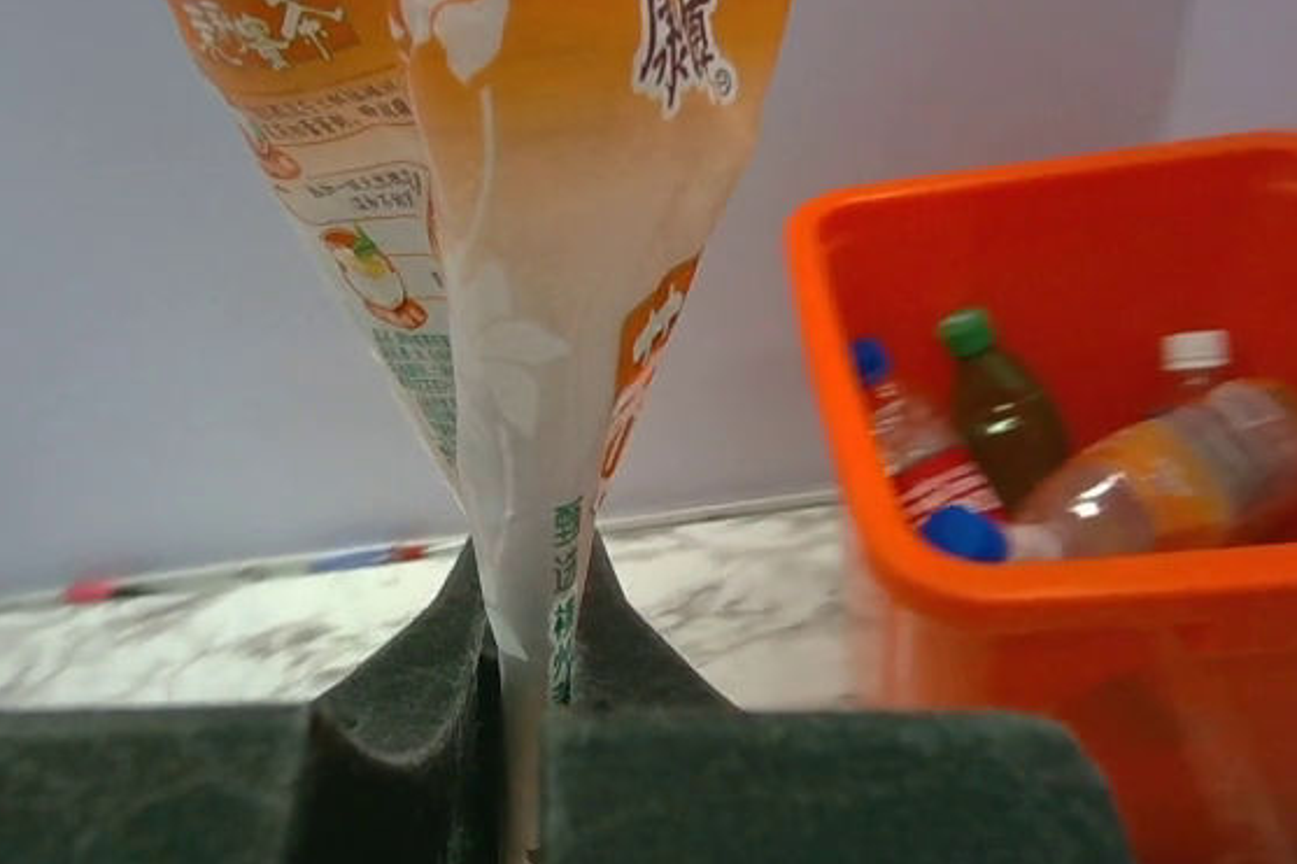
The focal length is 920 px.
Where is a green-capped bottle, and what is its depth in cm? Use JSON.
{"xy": [1009, 422], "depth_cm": 54.5}
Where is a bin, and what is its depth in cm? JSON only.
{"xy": [1179, 660], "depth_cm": 35.6}
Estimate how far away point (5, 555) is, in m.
0.911
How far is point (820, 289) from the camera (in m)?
0.464
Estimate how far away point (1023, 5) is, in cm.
59.3
